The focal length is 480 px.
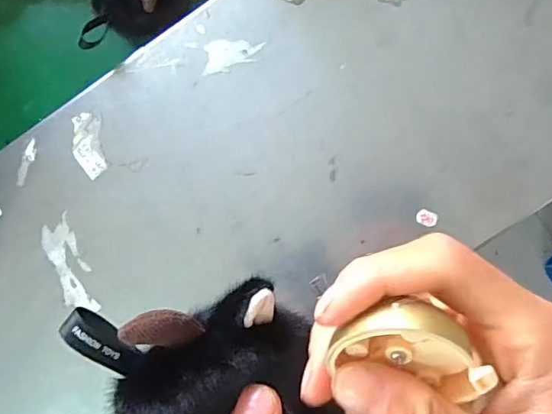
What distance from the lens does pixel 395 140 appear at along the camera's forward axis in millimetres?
305

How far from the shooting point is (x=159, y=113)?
333 millimetres

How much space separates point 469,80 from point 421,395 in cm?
20.7

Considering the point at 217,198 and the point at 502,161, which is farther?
the point at 217,198

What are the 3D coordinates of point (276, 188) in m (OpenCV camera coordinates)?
(0.001, -0.013, 0.317)

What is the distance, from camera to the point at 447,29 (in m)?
0.295

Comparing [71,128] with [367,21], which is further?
[71,128]

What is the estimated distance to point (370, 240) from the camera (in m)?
0.307

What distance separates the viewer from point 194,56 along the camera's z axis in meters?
0.328

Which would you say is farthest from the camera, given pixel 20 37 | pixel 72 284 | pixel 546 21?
pixel 20 37

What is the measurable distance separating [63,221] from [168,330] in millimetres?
199

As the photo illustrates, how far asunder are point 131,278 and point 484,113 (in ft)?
0.842

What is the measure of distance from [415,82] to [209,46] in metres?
0.143

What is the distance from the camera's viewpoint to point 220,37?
0.327 metres

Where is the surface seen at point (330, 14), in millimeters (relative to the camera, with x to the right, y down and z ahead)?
(37, -130, 313)

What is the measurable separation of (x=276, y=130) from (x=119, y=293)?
0.507ft

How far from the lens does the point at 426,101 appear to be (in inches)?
11.74

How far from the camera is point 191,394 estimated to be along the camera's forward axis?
0.573ft

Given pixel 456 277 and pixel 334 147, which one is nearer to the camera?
pixel 456 277

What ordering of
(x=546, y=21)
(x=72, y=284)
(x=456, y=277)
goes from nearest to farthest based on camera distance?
(x=456, y=277) < (x=546, y=21) < (x=72, y=284)

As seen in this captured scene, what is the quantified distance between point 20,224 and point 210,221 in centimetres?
13.9

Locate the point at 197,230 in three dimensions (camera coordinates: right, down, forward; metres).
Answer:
(-0.053, 0.015, 0.331)

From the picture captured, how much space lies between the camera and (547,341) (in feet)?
0.498
